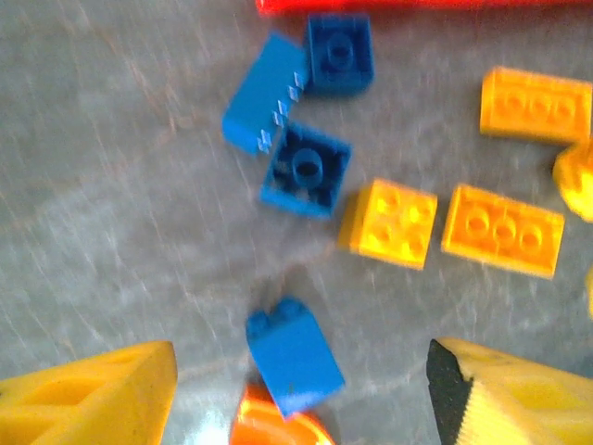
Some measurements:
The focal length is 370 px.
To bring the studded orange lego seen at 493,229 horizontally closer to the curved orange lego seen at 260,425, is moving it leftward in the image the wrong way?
no
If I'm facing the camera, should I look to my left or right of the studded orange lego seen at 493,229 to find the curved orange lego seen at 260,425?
right
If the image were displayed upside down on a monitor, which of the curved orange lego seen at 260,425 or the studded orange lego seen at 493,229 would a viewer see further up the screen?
the curved orange lego
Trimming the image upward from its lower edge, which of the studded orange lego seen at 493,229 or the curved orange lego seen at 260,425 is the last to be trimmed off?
the studded orange lego
